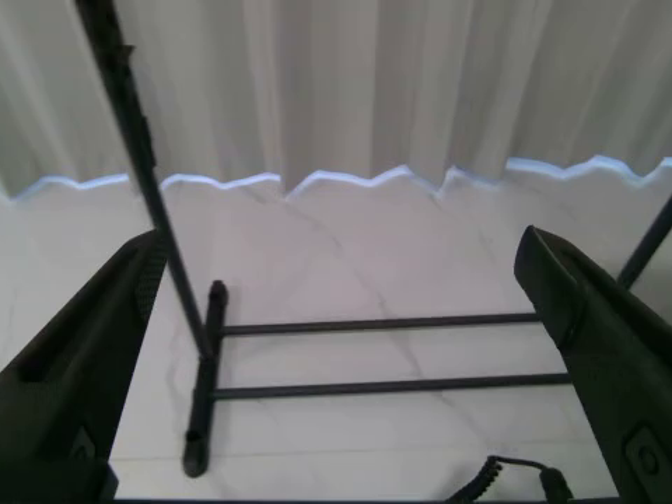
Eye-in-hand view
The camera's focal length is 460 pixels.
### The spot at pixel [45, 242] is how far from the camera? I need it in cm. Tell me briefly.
The spot at pixel [45, 242] has a depth from the camera of 113.1 centimeters.

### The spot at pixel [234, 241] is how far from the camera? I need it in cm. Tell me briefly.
The spot at pixel [234, 241] has a depth from the camera of 114.8 centimeters.

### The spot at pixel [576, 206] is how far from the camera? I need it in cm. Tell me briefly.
The spot at pixel [576, 206] has a depth from the camera of 127.6 centimeters.

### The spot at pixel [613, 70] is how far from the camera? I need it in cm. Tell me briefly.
The spot at pixel [613, 70] has a depth from the camera of 118.3 centimeters.

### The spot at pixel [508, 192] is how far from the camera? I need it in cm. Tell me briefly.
The spot at pixel [508, 192] has a depth from the camera of 131.3 centimeters.

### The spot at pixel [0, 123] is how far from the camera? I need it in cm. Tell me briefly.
The spot at pixel [0, 123] has a depth from the camera of 115.1 centimeters.

